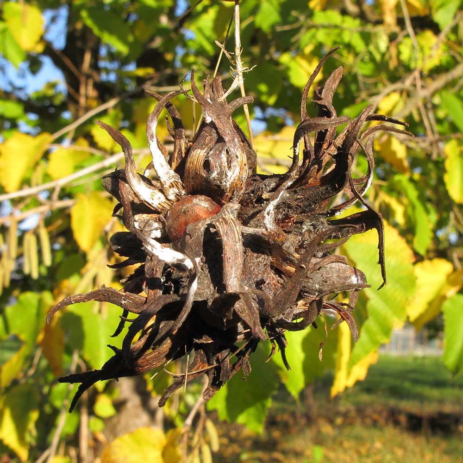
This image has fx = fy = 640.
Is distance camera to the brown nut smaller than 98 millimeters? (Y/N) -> N
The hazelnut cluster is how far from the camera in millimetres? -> 154
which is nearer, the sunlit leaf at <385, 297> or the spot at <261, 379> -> sunlit leaf at <385, 297>
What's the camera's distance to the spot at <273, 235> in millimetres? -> 159
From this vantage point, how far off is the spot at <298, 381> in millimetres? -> 249
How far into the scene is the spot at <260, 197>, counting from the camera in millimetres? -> 165
